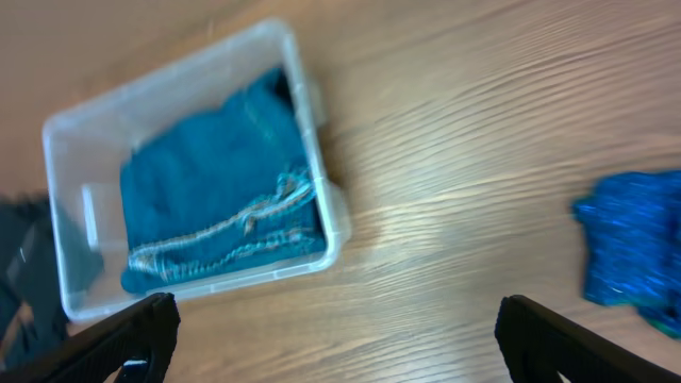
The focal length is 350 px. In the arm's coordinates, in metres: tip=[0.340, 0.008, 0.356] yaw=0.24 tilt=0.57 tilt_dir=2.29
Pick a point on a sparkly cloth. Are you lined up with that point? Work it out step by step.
Sparkly cloth: at (628, 214)
Going straight down, the gripper lands at: (419, 236)
Gap right in the picture: about 0.215 m
Gap up in the picture: about 0.030 m
Picture right, in the arm's axes = (cos(yaw), sin(yaw)) = (cos(0.24), sin(0.24)) = (0.971, 0.238)
Picture up, in the arm's axes = (-sin(yaw), cos(yaw)) = (-0.238, 0.971)
Move = gap right * picture right + gap up * picture up = 0.215 * (0.971, 0.238) + 0.030 * (-0.238, 0.971) = (0.202, 0.080) m
Goal = tip + move = (0.340, 0.008) + (0.202, 0.080) = (0.542, 0.088) m
Distance to move = sqrt(0.202^2 + 0.080^2) = 0.217 m
Lined up (within 0.02 m)? 0.217 >= 0.02, so no
